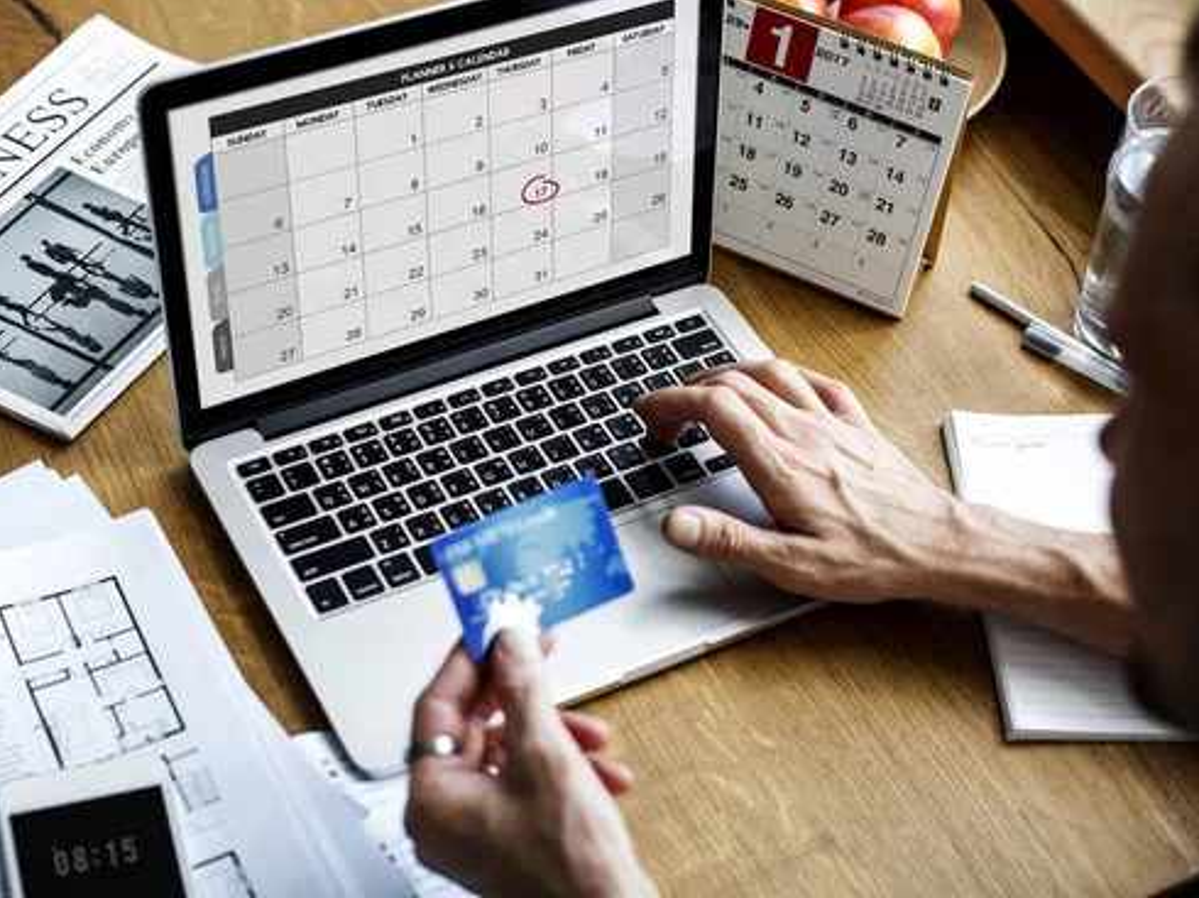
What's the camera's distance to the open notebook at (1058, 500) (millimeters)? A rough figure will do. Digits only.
1106
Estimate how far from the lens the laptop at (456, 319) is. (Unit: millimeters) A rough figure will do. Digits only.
1118
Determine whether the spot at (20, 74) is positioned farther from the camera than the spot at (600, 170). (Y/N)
Y.
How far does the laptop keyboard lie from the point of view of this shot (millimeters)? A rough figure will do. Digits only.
1091
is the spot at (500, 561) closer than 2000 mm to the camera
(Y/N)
Y.
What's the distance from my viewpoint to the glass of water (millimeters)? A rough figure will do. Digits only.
1157
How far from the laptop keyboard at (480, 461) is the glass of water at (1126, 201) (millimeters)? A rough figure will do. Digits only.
335
